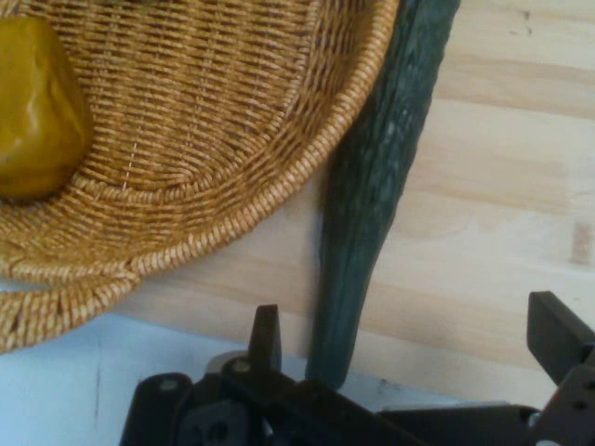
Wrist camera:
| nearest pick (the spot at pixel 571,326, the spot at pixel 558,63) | the spot at pixel 571,326 |
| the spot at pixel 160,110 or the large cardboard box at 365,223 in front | not in frame |
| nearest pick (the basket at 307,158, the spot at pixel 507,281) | the basket at 307,158 |
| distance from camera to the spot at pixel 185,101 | 30 centimetres |
